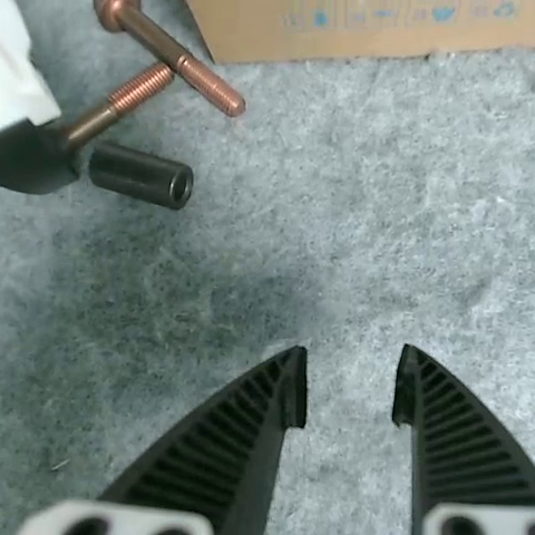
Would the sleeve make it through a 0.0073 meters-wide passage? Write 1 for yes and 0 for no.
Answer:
0
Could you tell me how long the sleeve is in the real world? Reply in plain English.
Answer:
About 0.039 meters, I think.
